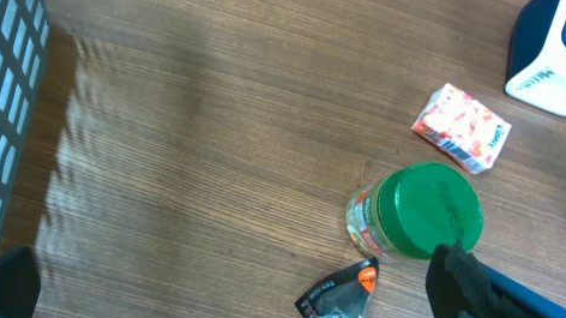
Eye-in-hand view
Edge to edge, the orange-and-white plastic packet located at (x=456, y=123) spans 3.0 inches.
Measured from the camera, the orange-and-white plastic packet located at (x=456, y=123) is 14.2 inches away.
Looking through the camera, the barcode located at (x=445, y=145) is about 14.4 inches away.
